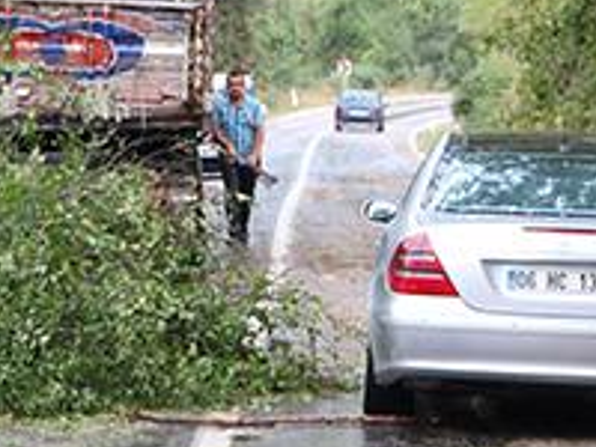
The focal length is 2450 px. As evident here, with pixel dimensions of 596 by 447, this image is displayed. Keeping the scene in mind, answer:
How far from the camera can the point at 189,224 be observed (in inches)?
639

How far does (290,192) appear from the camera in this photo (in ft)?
124

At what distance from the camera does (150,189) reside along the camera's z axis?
15770 mm

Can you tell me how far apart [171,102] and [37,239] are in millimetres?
6183

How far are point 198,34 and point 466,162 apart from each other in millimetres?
7322

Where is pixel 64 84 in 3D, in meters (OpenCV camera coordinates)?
(-1.81, -1.07, 18.96)

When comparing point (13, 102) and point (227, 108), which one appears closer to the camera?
point (13, 102)

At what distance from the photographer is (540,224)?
1196 centimetres

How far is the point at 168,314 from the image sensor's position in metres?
13.8

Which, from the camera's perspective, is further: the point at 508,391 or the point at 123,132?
the point at 123,132

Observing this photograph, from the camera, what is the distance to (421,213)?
12270 mm

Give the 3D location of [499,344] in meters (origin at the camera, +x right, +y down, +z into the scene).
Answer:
(0.96, 0.58, 11.78)

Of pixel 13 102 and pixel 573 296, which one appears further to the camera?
pixel 13 102

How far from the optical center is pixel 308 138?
63.4 metres

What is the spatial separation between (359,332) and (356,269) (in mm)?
5915

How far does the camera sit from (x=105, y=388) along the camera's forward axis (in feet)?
43.9

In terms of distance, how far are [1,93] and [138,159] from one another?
2.40m

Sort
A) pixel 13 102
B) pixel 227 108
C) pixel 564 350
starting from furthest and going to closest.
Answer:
pixel 227 108, pixel 13 102, pixel 564 350

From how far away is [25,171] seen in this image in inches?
558

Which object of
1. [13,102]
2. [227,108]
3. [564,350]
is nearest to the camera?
[564,350]

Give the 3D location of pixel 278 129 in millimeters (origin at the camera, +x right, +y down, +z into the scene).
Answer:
(-562, -2720, 71089)

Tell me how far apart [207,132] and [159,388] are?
7431mm

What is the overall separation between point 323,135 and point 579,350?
54322mm
